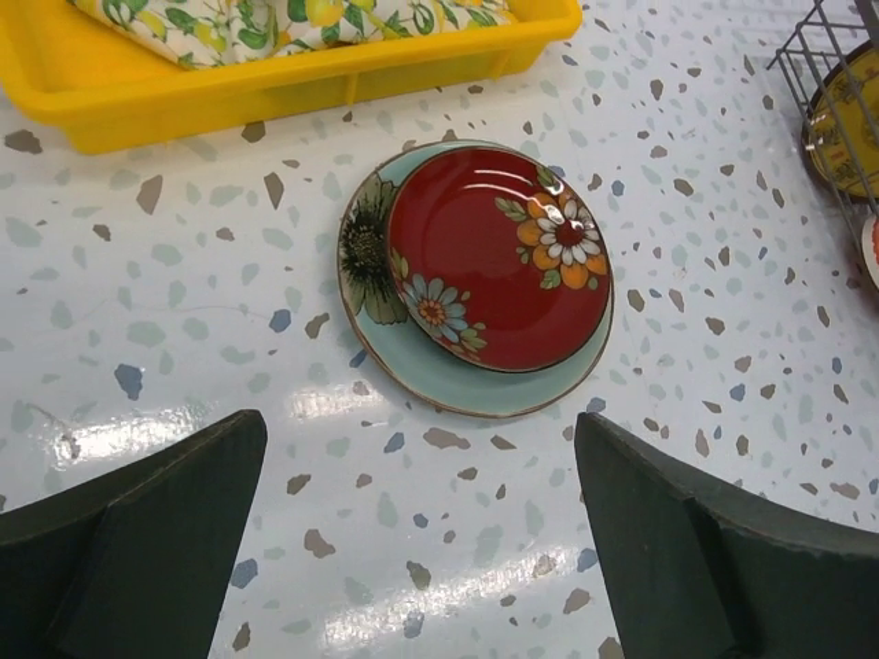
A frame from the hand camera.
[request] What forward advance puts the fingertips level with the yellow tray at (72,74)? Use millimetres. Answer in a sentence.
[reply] The approach depth from the fingertips to the yellow tray at (72,74) is about 260 millimetres.
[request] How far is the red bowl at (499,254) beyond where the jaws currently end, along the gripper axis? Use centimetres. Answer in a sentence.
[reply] Along the gripper's pointing direction, the red bowl at (499,254) lies ahead of the fingertips by 20 centimetres.
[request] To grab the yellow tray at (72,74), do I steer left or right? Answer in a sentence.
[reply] Relative to my fingers, the yellow tray at (72,74) is on my left.
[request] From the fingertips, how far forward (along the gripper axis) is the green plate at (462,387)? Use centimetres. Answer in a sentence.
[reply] To be level with the green plate at (462,387), the gripper must still advance 12 centimetres.
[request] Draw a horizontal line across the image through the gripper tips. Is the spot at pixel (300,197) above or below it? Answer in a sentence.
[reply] In the image, the spot at pixel (300,197) is above the gripper tips.
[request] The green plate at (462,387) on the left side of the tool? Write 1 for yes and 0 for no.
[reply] 0
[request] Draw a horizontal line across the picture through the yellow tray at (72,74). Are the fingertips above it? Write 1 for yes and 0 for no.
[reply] 0.
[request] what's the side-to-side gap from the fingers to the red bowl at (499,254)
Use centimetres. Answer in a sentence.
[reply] The left-right offset of the red bowl at (499,254) with respect to the end effector is 4 centimetres to the right.
